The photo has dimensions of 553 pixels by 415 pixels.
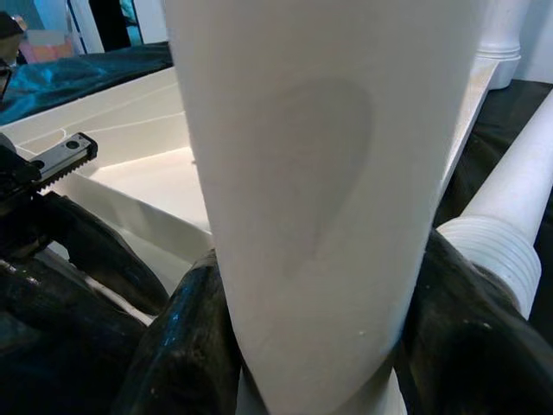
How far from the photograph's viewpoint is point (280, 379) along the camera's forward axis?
6.4 cm

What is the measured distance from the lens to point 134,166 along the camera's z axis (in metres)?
0.34

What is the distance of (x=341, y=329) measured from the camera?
0.06 m

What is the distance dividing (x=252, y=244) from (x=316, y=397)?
0.03 metres

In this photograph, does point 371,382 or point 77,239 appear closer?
point 371,382

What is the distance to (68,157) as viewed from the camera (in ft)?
0.56

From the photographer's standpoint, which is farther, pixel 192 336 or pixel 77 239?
pixel 77 239

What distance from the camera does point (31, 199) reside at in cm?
15.7

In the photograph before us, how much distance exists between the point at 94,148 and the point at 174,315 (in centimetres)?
14.8

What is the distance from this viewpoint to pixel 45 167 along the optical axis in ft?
0.53

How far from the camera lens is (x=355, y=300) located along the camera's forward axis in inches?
2.16

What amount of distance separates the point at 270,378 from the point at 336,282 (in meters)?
0.03

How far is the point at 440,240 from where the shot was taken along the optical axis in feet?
0.22

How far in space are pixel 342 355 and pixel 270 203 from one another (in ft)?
0.10

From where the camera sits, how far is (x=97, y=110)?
375mm

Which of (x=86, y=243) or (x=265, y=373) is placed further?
(x=86, y=243)

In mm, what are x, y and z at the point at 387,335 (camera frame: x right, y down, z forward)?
(19, 23, 61)

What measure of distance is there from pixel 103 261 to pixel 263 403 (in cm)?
11.8

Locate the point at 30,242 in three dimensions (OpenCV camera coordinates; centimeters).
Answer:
(-10.6, 1.7, 14.9)

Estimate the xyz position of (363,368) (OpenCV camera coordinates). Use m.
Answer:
(0.015, 0.030, 0.062)
